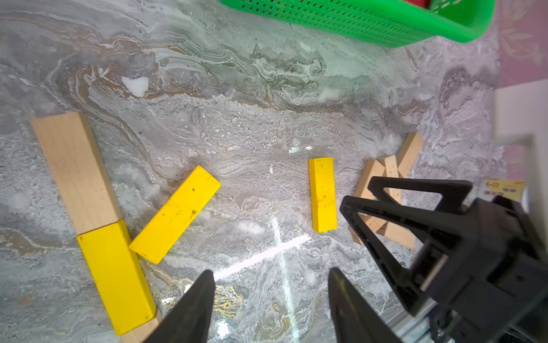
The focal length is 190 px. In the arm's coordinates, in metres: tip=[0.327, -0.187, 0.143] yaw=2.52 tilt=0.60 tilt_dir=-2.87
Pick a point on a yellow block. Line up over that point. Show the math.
Yellow block: at (162, 231)
Where the gripper would land: (226, 215)
Gap right in the picture ≈ -0.060 m
Gap up in the picture ≈ -0.005 m
Picture right, in the arm's axes = (cos(yaw), sin(yaw)) = (cos(2.52), sin(2.52)) = (-0.813, 0.582)
Picture up, in the arm's axes = (-sin(yaw), cos(yaw)) = (-0.582, -0.813)
Move = gap right × picture right + gap up × picture up = -0.060 × (-0.813, 0.582) + (-0.005) × (-0.582, -0.813) = (0.052, -0.031) m
Target = tip + move = (0.327, -0.187) + (0.052, -0.031) = (0.379, -0.218) m
Length of the move = √(0.052² + (-0.031)²) = 0.061 m
Lined up already (within 0.02 m)? 0.061 ≥ 0.02, so no
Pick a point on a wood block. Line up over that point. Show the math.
Wood block: at (63, 132)
Where the gripper would land: (226, 215)
Gap right in the picture ≈ -0.128 m
Gap up in the picture ≈ 0.077 m
Picture right, in the arm's axes = (cos(yaw), sin(yaw)) = (cos(2.52), sin(2.52)) = (-0.813, 0.582)
Picture up, in the arm's axes = (-sin(yaw), cos(yaw)) = (-0.582, -0.813)
Move = gap right × picture right + gap up × picture up = -0.128 × (-0.813, 0.582) + 0.077 × (-0.582, -0.813) = (0.059, -0.137) m
Target = tip + move = (0.327, -0.187) + (0.059, -0.137) = (0.386, -0.324) m
Length of the move = √(0.059² + (-0.137)²) = 0.149 m
Lined up already (within 0.02 m)? 0.149 ≥ 0.02, so no
